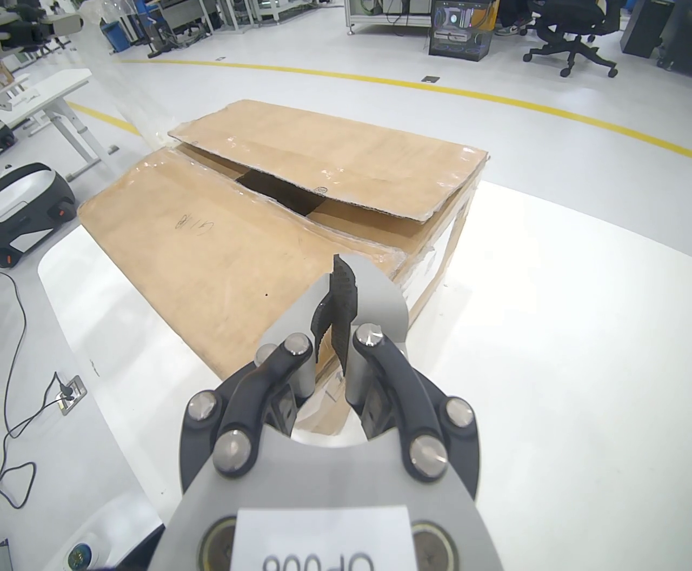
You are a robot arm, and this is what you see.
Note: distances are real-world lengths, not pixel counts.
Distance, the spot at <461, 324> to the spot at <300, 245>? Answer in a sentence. A string stretched from the spot at <461, 324> to the spot at <300, 245> would measure 221 mm.
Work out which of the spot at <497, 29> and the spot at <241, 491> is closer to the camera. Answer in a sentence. Comparing how far the spot at <497, 29> and the spot at <241, 491> are from the camera, the nearer is the spot at <241, 491>.
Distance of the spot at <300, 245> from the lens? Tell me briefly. The depth of the spot at <300, 245> is 167 mm.
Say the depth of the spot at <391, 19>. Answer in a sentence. The range from the camera to the spot at <391, 19> is 2457 mm.
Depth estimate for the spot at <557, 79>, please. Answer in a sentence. From where the picture was taken, the spot at <557, 79> is about 1707 mm away.
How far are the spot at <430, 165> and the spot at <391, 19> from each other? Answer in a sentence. The spot at <391, 19> lies at a distance from the spot at <430, 165> of about 3461 mm.
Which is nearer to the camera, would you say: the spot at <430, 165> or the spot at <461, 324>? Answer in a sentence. Out of the spot at <430, 165> and the spot at <461, 324>, closest to the camera is the spot at <430, 165>.
